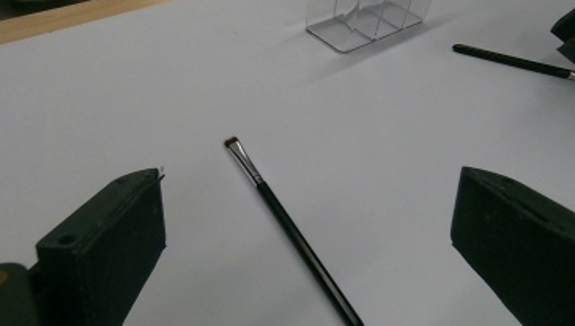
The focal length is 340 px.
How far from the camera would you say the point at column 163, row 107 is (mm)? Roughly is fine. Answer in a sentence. Its depth is about 258 mm.
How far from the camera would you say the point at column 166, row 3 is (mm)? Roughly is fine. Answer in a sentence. Its depth is about 369 mm.
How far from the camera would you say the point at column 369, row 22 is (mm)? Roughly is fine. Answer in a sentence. Its depth is about 314 mm.
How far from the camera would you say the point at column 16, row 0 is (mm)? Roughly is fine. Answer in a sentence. Its depth is about 1471 mm.
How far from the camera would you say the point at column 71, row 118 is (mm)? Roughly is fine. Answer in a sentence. Its depth is about 244 mm.
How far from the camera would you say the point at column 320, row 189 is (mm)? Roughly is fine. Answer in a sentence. Its depth is about 219 mm.
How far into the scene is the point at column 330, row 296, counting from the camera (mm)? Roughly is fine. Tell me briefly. About 174 mm from the camera.
